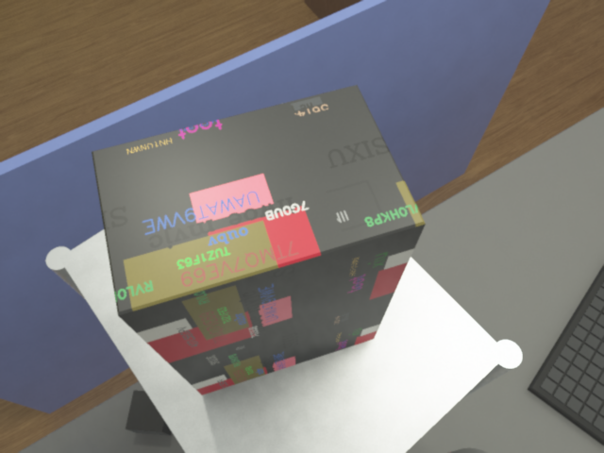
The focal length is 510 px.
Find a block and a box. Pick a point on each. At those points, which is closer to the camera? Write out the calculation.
Block: pixel (145, 416), depth ≈ 65.3 cm
Box: pixel (257, 236), depth ≈ 17.3 cm
Depths: 17.3 < 65.3
Answer: box
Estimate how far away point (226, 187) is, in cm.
18.2
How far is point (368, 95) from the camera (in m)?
1.040
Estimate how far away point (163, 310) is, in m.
0.169
